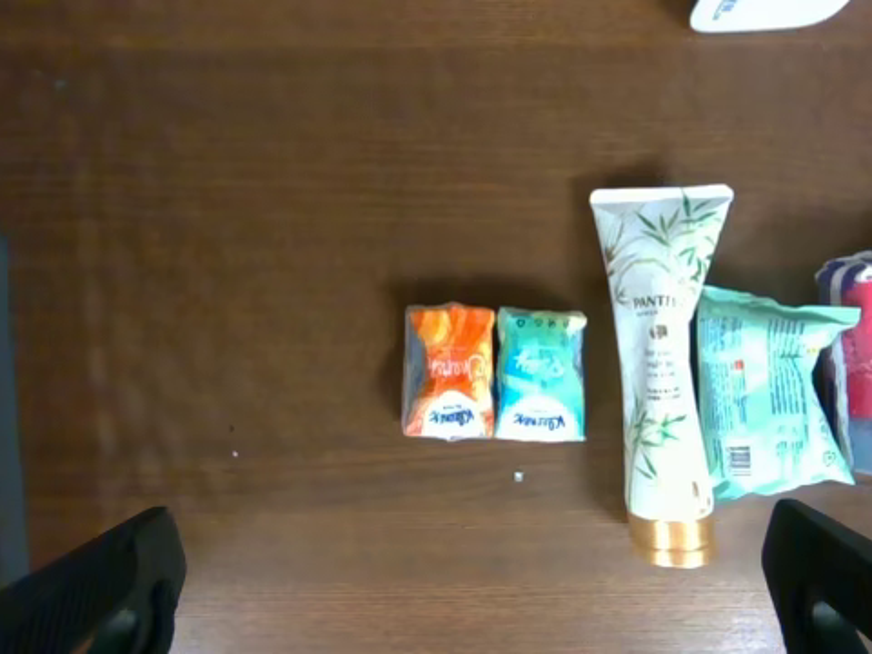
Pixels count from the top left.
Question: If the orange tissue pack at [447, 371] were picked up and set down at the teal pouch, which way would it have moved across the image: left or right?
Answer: right

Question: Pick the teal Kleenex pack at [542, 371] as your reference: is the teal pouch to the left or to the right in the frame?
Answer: right

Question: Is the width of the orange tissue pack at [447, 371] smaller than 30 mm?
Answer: No.

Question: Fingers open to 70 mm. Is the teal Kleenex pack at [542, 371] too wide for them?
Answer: No.

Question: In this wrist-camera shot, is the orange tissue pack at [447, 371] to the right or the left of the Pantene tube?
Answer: left

